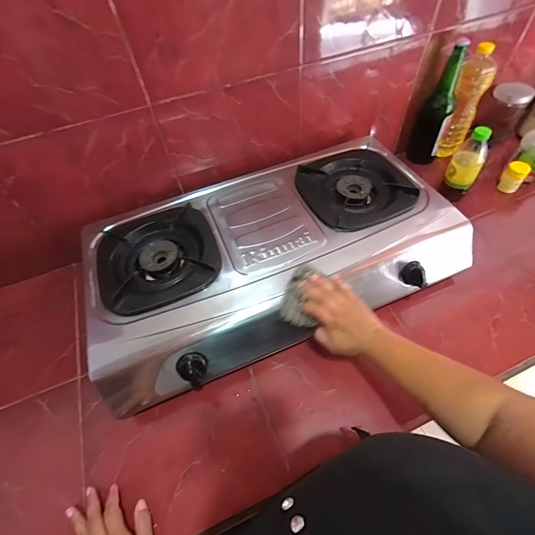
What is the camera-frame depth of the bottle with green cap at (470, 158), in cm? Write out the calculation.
Edge pixels: (485, 126), (453, 188)
Physical span across the view: about 16.3 cm
Span in the image = sqrt((485 - 453)^2 + (188 - 126)^2) = 70 px
Focal length: about 300 px
Distance from the camera = focal length * physical span / span in the image = 300 * 16.3 / 70 = 69.9 cm
